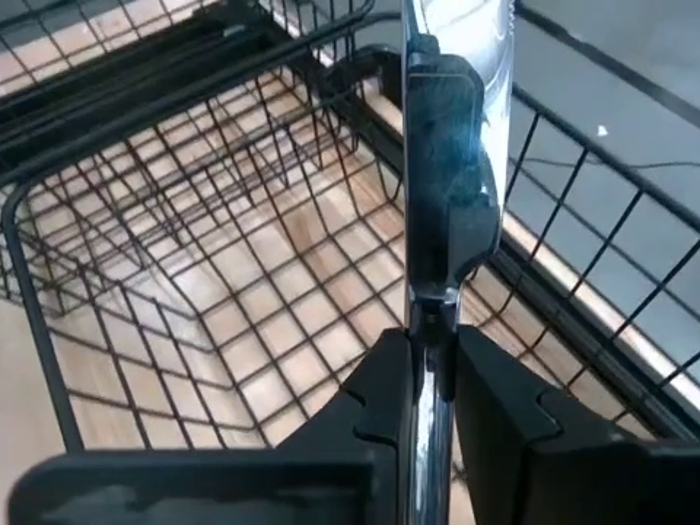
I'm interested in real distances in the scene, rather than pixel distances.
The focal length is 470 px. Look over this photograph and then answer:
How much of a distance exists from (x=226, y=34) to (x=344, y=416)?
0.47 metres

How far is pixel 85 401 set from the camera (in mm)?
294

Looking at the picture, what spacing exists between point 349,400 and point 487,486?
0.03 metres

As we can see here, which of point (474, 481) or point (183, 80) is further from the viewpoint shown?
point (183, 80)

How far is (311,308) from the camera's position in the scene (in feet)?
1.00

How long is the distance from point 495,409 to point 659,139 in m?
1.72

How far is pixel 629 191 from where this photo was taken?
1337mm

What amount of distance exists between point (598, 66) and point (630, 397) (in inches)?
70.26

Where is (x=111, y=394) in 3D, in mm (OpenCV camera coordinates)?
(-142, 79, 294)

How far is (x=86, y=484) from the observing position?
0.04 m

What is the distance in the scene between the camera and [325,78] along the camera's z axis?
0.40m

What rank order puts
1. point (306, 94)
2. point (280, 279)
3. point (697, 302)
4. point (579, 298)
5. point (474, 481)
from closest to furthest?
1. point (474, 481)
2. point (579, 298)
3. point (280, 279)
4. point (306, 94)
5. point (697, 302)

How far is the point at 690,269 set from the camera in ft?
3.88

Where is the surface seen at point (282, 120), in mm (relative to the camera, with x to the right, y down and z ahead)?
(-56, -119, 402)

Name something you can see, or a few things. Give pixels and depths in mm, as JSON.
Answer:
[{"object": "silver knife", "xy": [442, 161], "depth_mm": 88}]

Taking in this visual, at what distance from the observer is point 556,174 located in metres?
1.38

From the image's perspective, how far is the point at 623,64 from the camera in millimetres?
1630

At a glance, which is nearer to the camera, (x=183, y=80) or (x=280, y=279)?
(x=280, y=279)
